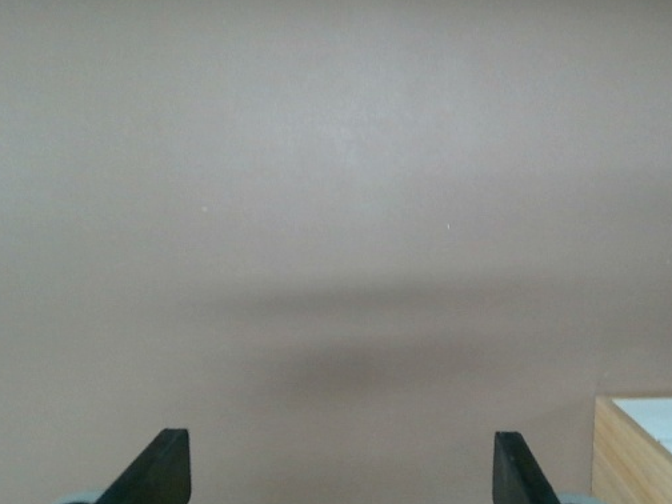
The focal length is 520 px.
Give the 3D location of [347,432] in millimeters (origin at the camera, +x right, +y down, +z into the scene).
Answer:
(14, 217, 621)

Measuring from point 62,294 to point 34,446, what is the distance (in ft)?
0.634

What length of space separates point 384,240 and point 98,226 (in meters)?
0.326

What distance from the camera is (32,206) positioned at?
1.992 feet

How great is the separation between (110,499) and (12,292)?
59.7 cm

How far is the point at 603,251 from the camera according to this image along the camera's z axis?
571 mm

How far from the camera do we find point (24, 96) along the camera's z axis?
590mm

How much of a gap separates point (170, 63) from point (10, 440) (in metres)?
0.487

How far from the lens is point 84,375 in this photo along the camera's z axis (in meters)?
0.633

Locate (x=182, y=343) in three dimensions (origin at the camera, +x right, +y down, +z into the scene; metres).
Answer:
(-0.179, 0.107, 0.619)

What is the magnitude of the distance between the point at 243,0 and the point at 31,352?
0.472 metres

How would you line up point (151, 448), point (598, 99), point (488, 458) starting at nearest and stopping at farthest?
point (151, 448), point (598, 99), point (488, 458)

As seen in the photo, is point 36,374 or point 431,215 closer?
point 431,215

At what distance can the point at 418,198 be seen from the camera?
577mm

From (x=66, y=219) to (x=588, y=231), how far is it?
59.5cm

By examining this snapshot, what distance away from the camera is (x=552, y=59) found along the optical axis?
1.789 ft

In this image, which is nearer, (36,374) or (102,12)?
(102,12)

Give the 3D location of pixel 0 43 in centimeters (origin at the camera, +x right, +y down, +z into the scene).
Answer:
(-36.2, -22.6, 58.4)

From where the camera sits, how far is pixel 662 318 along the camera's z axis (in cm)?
57.6

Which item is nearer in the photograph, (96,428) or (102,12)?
(102,12)

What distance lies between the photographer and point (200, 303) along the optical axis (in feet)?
2.003

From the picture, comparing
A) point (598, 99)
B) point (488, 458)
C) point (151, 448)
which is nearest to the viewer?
point (151, 448)

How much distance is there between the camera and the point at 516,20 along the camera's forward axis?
1.779 feet
